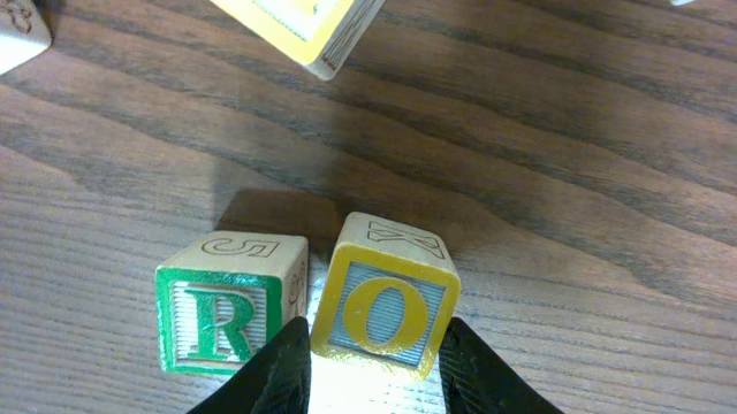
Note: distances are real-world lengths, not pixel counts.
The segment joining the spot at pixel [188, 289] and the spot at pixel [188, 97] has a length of 55 mm.
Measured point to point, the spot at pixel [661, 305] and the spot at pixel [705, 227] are 27 mm apart.
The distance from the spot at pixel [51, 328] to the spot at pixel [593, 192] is 177 mm.
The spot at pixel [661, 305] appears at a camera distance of 116 mm.
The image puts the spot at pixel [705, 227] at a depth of 110 mm.
